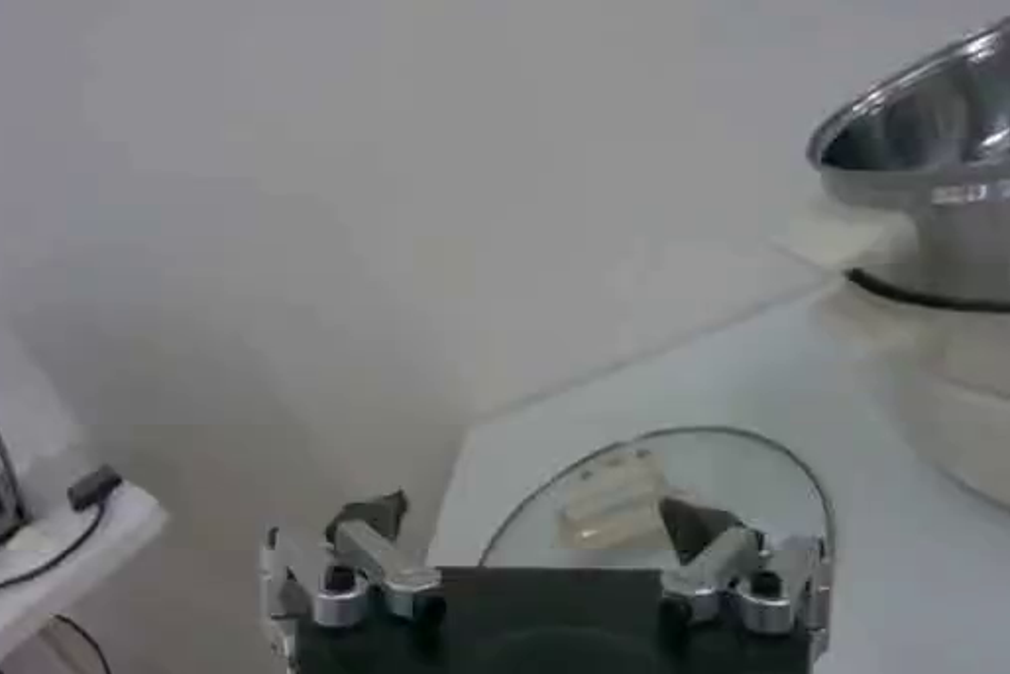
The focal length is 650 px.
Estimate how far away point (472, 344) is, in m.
0.79
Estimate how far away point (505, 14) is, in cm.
63.1
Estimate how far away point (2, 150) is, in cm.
76.1
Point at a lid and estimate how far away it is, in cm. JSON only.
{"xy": [631, 492], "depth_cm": 52.6}
